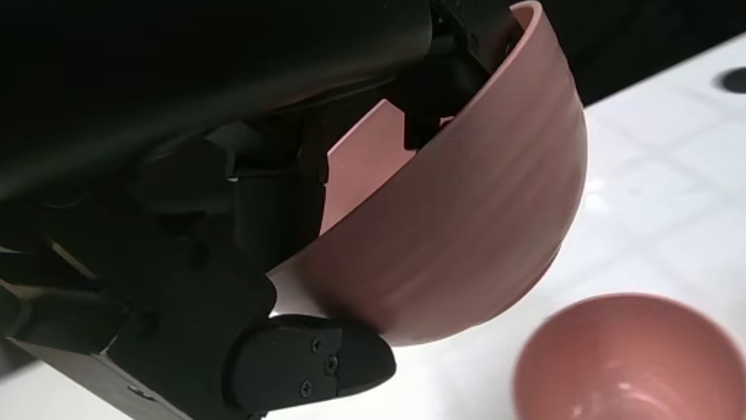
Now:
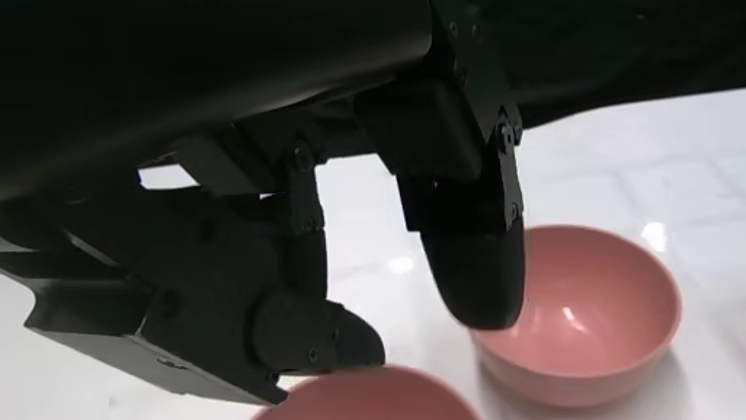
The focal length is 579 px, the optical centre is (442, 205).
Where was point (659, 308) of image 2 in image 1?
[692, 345]
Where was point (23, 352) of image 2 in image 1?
out of view
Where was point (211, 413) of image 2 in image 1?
out of view
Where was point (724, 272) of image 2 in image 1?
[725, 272]
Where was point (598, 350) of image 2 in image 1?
[643, 399]
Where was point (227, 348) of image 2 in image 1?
on the gripper
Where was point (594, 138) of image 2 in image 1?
hidden
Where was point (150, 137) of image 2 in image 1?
on the gripper
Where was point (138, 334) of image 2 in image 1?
on the gripper
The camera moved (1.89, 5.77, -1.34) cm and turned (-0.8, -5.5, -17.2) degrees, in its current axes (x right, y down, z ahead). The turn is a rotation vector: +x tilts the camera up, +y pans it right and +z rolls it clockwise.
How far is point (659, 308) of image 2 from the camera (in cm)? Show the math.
Same point in image 1: (692, 345)
Lens distortion: small
With the camera's turn undone = (692, 345) rotated by (0.8, 5.5, 17.2) degrees = (704, 421)
Disparity in y = 421 − 308 = 113 px
Pixels from centre = 421 − 205 = 216 px
Depth = (focal length × move down − pixels from centre × move ahead) ÷ disparity = (579 × 5.77 − 216 × (-1.34)) ÷ 113 = (3340.83 − (-289.44)) ÷ 113 = 3630.27 ÷ 113 = 32.1 cm
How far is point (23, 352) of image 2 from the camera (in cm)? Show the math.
Same point in image 1: out of view, so can't triangulate
Depth by eye ≈ 38.4 cm
